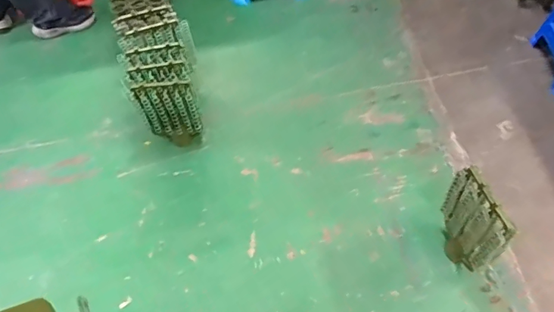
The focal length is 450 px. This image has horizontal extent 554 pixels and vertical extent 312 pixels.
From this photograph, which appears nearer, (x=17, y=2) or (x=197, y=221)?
(x=197, y=221)

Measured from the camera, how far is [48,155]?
5.964 ft

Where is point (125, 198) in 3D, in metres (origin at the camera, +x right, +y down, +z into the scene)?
(-0.576, 0.162, 1.706)

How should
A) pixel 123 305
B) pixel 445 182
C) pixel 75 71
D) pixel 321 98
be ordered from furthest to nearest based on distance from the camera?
1. pixel 75 71
2. pixel 321 98
3. pixel 445 182
4. pixel 123 305

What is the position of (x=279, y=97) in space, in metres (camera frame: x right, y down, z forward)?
(0.010, -0.285, 2.200)

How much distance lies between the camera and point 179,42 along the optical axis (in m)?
1.78

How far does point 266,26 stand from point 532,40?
134.3 centimetres

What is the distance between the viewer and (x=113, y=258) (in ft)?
5.19

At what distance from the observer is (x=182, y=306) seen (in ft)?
4.80

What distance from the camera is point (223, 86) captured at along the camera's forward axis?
2.60 meters

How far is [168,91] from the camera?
161.8 cm

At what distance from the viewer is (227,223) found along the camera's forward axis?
161.8cm

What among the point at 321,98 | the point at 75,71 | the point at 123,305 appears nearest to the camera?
the point at 123,305

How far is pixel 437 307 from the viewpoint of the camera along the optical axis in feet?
4.62

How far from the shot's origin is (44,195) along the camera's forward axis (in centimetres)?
182.1

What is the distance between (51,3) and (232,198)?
4.743 feet

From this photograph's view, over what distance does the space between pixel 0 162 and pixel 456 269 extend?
175.8cm

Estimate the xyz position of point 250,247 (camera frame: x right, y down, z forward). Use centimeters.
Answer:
(-9.3, 32.0, 156.8)

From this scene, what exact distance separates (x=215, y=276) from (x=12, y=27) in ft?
6.43

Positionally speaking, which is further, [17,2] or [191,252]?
[17,2]

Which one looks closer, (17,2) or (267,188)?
(267,188)

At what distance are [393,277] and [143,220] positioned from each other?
2.924ft

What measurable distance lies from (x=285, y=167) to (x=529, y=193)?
3.110 feet
